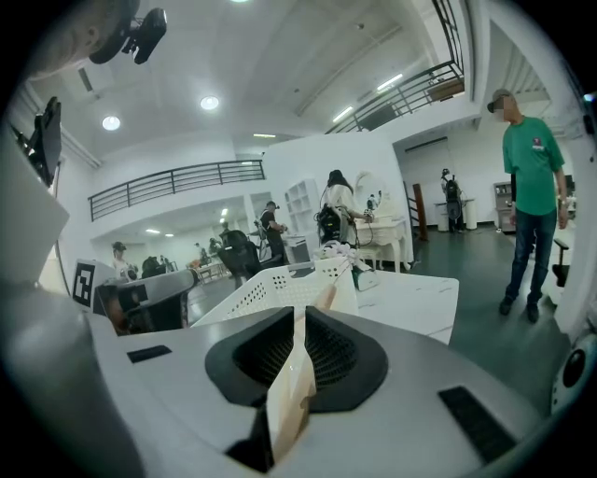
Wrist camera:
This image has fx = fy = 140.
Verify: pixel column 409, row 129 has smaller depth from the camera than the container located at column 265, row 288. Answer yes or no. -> No.
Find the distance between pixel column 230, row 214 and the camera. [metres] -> It's roughly 4.354 metres from the lens.
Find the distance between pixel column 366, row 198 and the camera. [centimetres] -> Somewhere near 215.7 centimetres.
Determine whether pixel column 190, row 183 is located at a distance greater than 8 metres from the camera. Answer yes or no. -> No.
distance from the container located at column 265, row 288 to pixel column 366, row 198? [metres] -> Around 2.273 metres, point to point.
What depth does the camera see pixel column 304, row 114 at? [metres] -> Somewhere near 5.386 metres.
